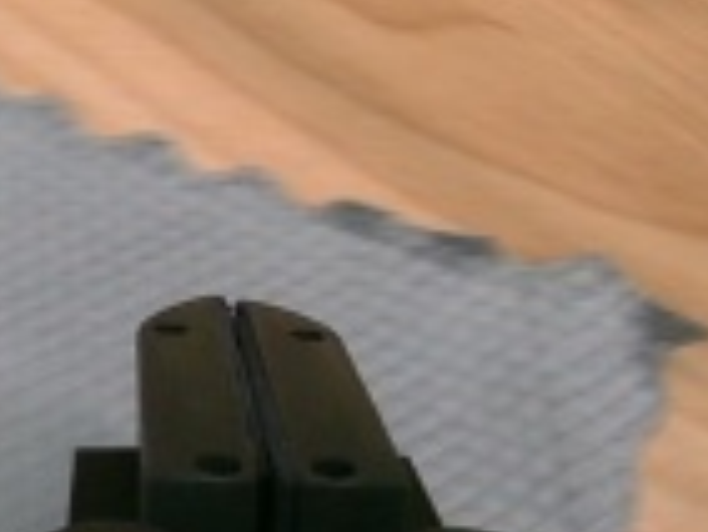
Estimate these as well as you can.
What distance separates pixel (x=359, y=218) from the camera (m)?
0.145 metres
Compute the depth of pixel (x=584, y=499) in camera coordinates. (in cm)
13.0 centimetres
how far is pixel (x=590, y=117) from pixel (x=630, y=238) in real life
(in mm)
20 millimetres
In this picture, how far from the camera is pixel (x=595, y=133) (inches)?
6.3 inches
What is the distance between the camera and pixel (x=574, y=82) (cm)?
16.5 centimetres
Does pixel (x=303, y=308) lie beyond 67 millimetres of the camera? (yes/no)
yes
